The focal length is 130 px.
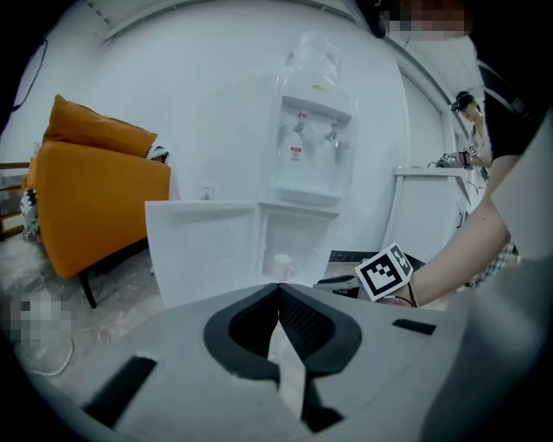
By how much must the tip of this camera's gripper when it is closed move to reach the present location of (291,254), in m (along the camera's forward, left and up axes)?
(0.519, -0.064, -0.115)

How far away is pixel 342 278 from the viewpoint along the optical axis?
254 mm

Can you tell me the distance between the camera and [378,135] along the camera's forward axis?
728 millimetres

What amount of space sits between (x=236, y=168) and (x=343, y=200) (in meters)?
0.574

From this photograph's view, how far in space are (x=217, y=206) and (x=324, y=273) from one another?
46.9cm

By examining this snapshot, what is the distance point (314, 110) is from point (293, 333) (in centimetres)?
52.2

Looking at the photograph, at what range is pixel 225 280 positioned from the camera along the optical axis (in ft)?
1.226

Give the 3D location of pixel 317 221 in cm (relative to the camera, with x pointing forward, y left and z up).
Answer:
(49.5, -15.8, -0.5)

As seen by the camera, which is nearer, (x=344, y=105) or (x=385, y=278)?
(x=385, y=278)

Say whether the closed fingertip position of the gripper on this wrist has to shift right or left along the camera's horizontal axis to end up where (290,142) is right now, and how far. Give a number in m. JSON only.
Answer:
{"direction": "right", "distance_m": 0.035}

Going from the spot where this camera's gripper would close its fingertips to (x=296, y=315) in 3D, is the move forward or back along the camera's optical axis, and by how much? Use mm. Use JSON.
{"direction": "back", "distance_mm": 32}

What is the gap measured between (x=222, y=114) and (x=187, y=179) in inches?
17.17

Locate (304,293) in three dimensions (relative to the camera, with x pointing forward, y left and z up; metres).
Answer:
(0.090, -0.021, -0.055)

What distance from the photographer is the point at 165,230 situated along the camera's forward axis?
0.195 m

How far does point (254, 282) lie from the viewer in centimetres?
45.7

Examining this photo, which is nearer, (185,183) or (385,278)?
(385,278)

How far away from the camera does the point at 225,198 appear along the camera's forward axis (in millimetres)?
714

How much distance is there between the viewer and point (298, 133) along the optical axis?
369 millimetres

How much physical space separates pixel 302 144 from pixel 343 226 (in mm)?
666

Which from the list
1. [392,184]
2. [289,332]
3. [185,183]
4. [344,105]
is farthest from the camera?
[392,184]

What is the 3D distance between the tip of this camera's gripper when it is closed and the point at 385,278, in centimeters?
17.5

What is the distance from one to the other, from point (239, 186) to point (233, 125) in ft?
1.186

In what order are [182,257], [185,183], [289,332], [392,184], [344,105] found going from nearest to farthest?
[289,332] → [182,257] → [344,105] → [185,183] → [392,184]

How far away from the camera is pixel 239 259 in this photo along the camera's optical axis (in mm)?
407

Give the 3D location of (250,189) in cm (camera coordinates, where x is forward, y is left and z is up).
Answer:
(71.7, 15.2, 17.4)

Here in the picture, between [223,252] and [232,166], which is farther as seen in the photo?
[232,166]

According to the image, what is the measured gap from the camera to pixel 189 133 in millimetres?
601
